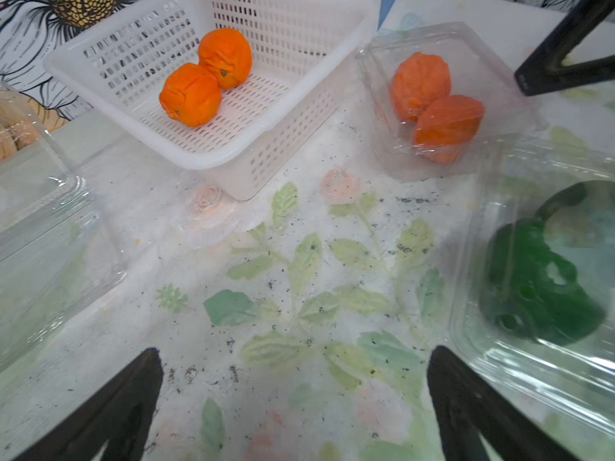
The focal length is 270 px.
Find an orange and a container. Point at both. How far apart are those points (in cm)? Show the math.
Orange: at (191, 97), depth ~ 33.5 cm
Container: at (573, 318), depth ~ 15.7 cm
Offset in the image plane ~ 34.5 cm
Depth offset = 33.5 - 15.7 = 17.8 cm
Distance = sqrt(offset in the image plane**2 + depth offset**2) = sqrt(34.5**2 + 17.8**2) = 38.8 cm
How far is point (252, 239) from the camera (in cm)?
27.3
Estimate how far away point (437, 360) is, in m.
0.090
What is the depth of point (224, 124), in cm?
37.2
